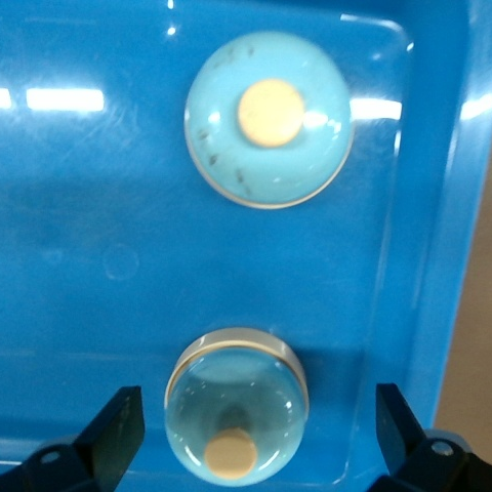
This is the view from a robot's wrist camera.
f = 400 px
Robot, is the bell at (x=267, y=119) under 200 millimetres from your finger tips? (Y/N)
Y
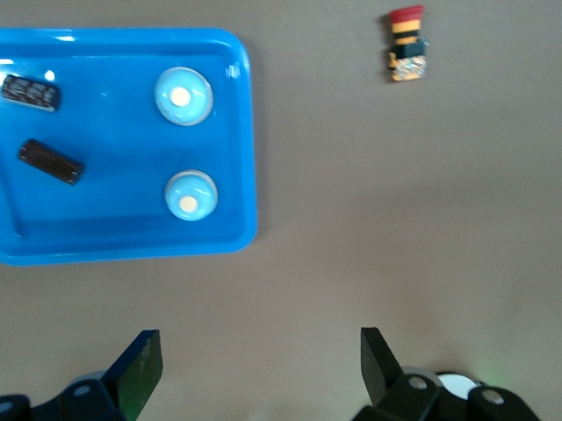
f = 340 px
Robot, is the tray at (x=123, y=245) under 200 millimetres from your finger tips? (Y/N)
N
